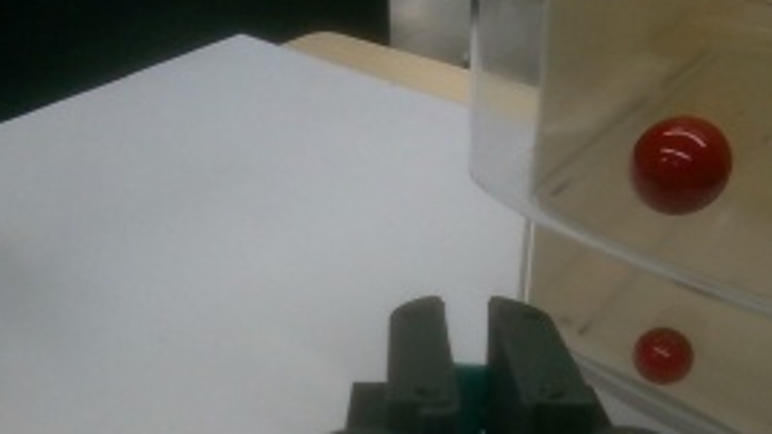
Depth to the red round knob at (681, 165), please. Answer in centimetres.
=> 10.8 centimetres
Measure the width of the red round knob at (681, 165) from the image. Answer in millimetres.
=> 16 millimetres
